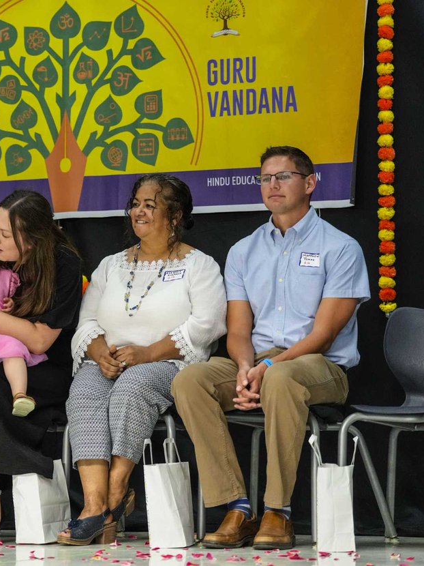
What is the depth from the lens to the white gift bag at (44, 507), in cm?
673.4
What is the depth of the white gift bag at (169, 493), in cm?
645.7
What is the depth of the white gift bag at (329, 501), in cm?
609.0
